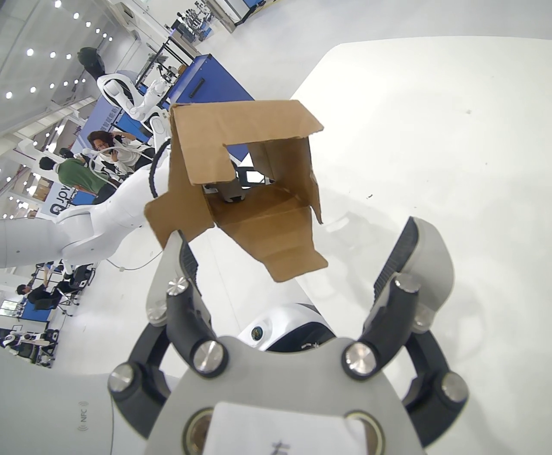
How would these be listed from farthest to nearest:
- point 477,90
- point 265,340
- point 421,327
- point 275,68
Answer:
point 275,68, point 265,340, point 477,90, point 421,327

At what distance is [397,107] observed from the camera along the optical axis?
0.420 meters

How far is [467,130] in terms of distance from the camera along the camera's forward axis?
12.69 inches

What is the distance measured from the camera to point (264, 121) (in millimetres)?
123

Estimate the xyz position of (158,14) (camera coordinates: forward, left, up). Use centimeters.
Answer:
(471.5, 315.3, 517.4)

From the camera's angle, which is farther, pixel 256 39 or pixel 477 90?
pixel 256 39

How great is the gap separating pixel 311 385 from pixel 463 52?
0.603 m

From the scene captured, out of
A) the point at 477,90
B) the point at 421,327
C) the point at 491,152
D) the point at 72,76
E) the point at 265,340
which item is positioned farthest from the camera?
the point at 72,76

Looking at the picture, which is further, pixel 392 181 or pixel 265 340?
pixel 265 340

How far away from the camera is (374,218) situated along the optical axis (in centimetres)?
35.6

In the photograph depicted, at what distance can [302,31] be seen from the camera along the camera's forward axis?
2724 mm

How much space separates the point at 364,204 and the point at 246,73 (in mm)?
3904

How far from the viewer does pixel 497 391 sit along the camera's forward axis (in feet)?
0.646

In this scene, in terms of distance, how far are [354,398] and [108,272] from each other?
454.9 centimetres

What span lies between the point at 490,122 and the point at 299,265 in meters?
0.396

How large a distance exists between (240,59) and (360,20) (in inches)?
106.85

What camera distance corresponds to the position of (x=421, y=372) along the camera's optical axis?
0.071 m

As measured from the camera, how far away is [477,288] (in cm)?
24.4

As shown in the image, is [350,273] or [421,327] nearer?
[421,327]

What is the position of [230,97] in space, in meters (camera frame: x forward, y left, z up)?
(1.279, 0.326, 0.770)

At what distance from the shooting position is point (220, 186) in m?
0.184

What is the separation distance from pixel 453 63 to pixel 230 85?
1201mm

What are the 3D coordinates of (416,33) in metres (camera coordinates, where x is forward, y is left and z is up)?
(1.456, -0.990, 1.392)
